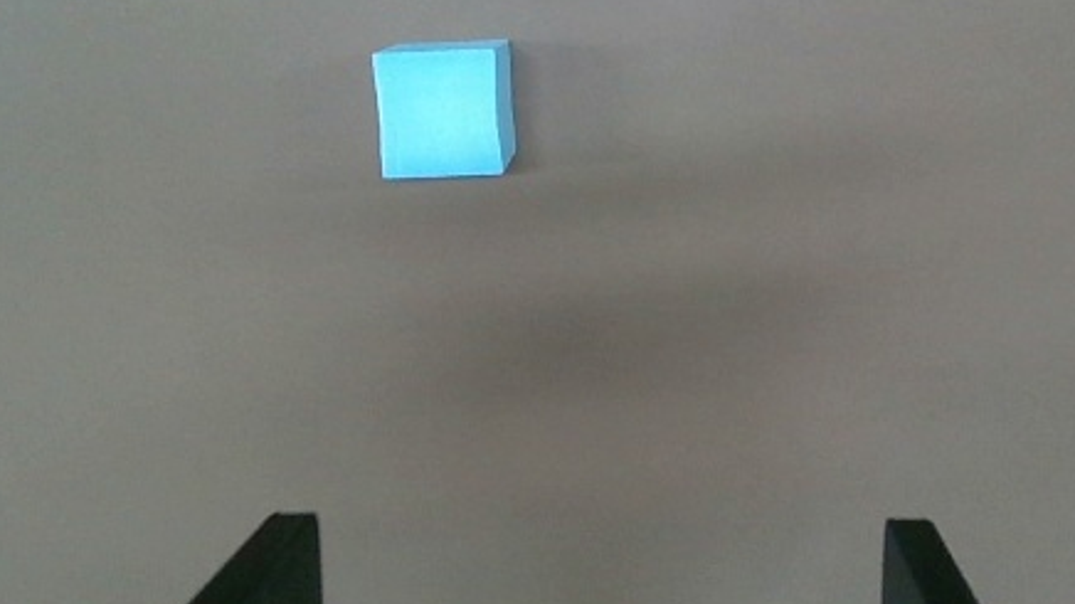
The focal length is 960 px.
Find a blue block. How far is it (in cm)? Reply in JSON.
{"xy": [447, 122], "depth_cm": 44.5}
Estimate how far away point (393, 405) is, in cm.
54.9
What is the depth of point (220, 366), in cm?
53.7
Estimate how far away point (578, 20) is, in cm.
50.6
